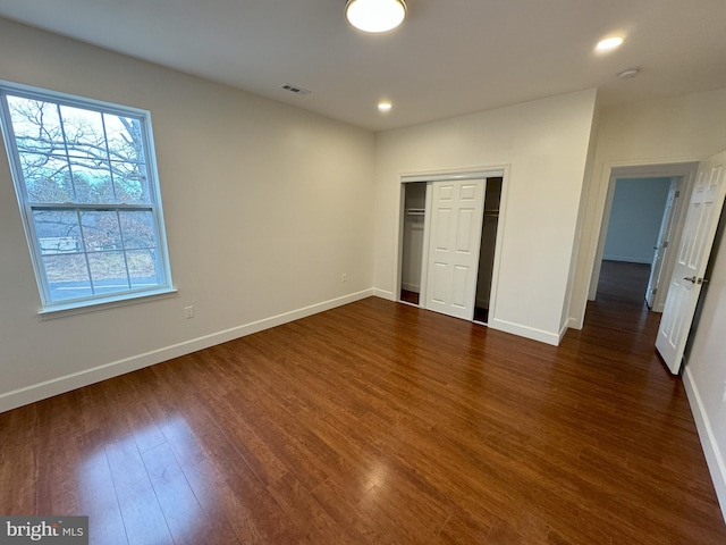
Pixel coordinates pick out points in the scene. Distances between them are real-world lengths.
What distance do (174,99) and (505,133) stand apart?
11.4 feet

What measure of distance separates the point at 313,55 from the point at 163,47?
3.75 ft

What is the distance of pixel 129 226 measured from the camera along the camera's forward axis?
8.61 ft

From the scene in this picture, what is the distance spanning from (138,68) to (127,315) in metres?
2.12

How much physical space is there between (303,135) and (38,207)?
258 cm

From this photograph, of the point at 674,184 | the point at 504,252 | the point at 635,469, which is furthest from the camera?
the point at 674,184

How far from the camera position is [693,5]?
166 centimetres

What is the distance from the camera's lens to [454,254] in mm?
4156

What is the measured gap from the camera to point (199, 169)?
2895 mm

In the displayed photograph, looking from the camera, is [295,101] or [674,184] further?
[674,184]

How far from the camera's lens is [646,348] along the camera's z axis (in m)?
3.38

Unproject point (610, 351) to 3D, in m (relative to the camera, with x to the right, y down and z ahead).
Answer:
(2.77, 0.88, 3.27)

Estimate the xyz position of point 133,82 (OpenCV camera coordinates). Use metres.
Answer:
(-1.92, -1.59, 2.44)

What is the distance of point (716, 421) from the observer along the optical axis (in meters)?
1.88

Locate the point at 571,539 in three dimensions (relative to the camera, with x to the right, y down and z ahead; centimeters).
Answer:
(98, 126, 138)

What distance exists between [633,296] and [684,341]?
335 centimetres

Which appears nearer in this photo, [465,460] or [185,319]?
[465,460]

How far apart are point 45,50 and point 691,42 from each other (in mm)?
4527

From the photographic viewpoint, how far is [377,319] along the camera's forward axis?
412cm

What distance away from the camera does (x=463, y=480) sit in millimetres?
1677

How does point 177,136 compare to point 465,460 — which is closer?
point 465,460

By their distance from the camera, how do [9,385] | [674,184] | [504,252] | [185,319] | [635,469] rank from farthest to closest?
[674,184] > [504,252] > [185,319] > [9,385] > [635,469]

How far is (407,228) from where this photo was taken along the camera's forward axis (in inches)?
211
